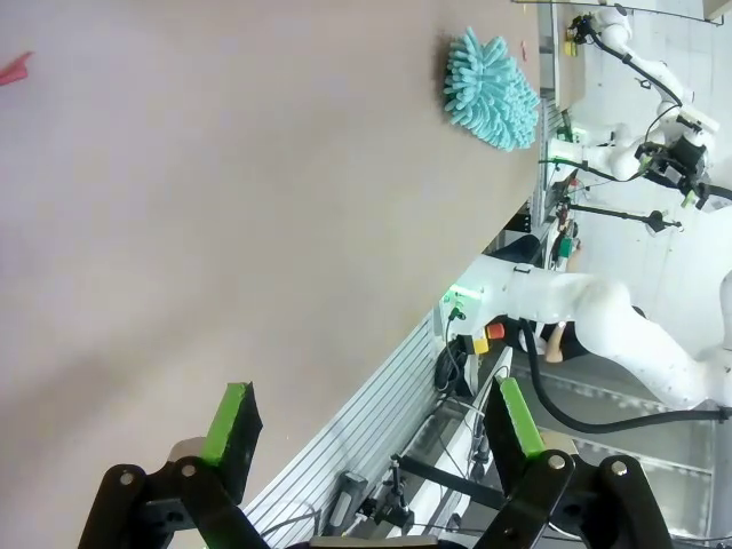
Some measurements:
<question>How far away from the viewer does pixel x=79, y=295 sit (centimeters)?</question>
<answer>15.7</answer>
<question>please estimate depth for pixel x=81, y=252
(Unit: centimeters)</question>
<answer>15.5</answer>
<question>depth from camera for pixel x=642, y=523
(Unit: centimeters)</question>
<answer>6.6</answer>
